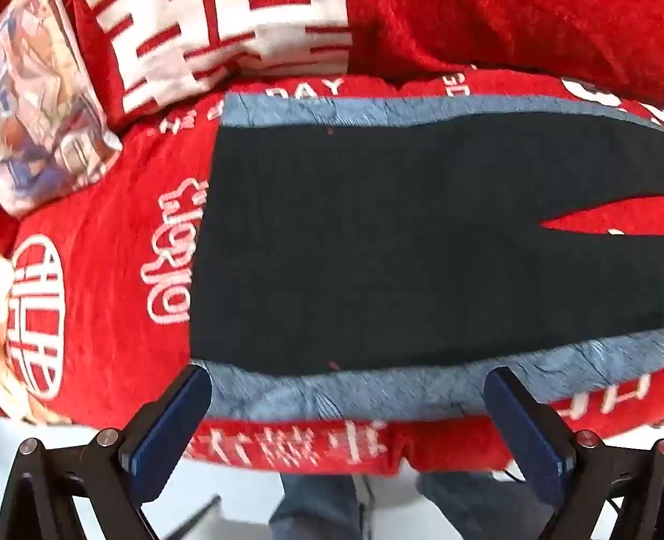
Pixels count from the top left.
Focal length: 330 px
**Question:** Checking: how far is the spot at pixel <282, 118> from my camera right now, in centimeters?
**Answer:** 36.6 cm

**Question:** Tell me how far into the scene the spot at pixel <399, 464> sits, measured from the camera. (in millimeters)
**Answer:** 313 mm

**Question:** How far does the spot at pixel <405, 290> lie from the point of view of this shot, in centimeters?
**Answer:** 29.7 cm

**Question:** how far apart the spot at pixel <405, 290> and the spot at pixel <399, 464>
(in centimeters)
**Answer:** 19.9 cm

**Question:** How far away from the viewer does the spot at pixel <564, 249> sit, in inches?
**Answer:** 11.0 in

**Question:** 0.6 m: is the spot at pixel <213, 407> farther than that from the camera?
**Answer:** no

